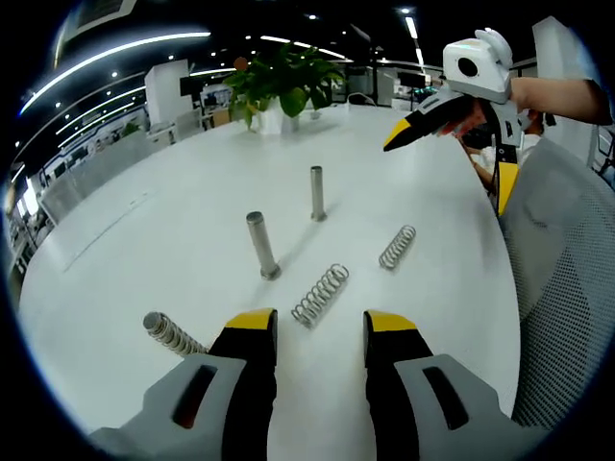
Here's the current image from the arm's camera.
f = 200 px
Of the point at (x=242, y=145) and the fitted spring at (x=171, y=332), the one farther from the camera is the point at (x=242, y=145).
